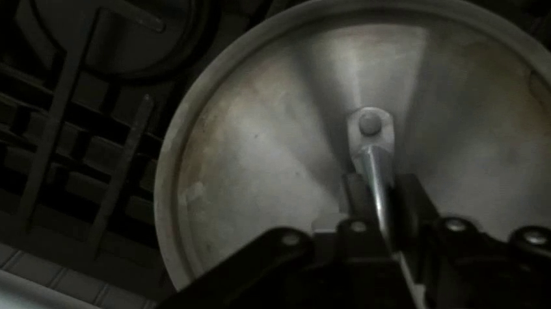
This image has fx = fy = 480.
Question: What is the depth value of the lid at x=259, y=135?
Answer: The depth is 20.4 centimetres.

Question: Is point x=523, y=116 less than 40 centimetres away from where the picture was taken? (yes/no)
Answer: yes

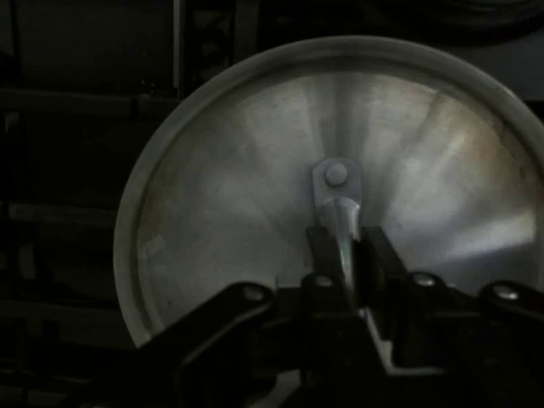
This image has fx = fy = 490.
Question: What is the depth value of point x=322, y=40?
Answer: The depth is 18.6 centimetres.

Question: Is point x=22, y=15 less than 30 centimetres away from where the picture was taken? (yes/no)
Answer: yes

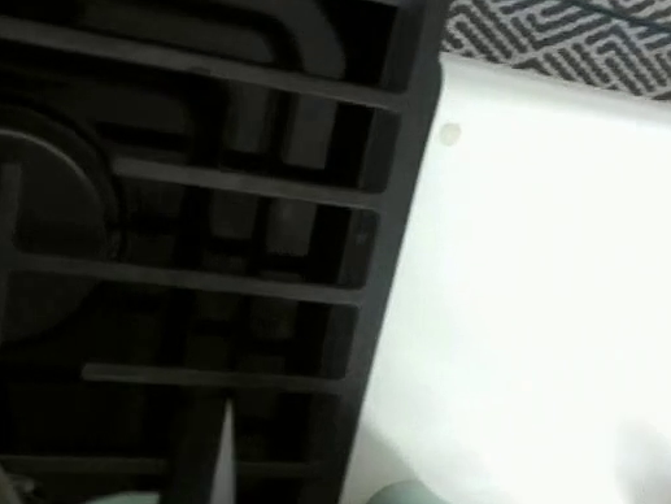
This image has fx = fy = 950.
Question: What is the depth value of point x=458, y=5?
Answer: The depth is 156.3 centimetres.

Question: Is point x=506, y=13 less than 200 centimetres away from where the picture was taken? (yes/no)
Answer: yes

